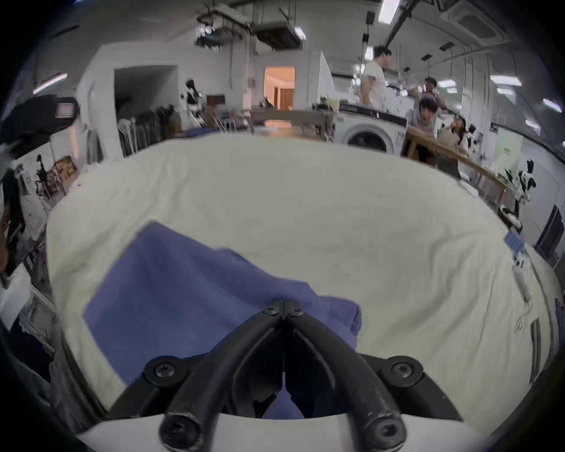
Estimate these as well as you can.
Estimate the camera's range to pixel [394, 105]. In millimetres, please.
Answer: 974 millimetres
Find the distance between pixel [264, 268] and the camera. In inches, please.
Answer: 7.1 inches
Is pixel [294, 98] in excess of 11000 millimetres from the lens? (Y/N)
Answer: N
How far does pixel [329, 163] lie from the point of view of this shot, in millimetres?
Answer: 472 millimetres
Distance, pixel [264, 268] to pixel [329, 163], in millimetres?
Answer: 403 millimetres
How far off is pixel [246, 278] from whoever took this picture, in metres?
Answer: 0.176 metres
